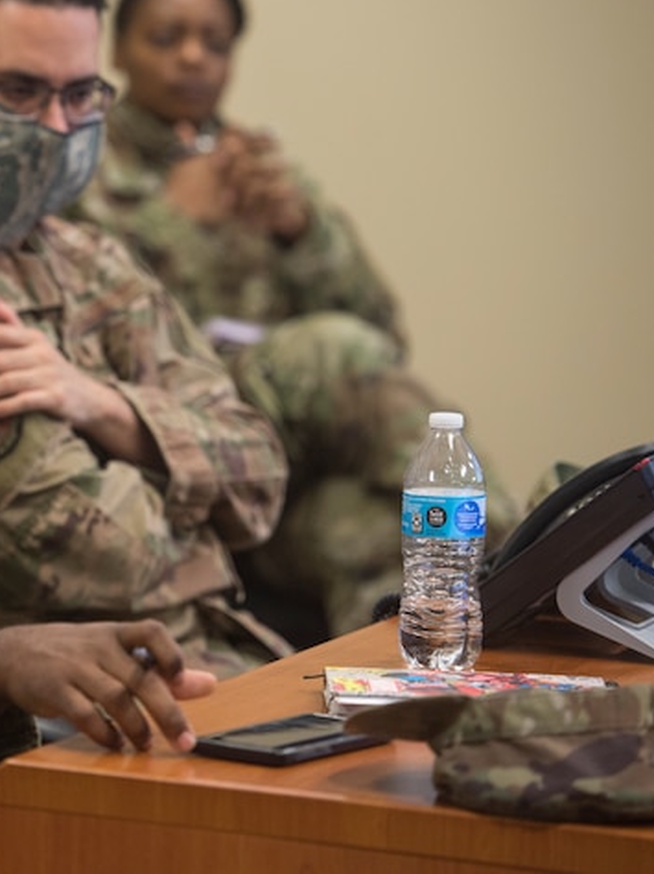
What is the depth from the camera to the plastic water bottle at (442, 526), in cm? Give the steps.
Edge pixels: (446, 412), (440, 670)
Real span across the view ≈ 18.0 cm
Span in the image = √((446 - 440)² + (670 - 412)²) = 258 px
Focal length ≈ 6080 px
Distance from the camera = focal length · real span / span in the image = 6080 · 18.0 / 258 = 424.2 cm
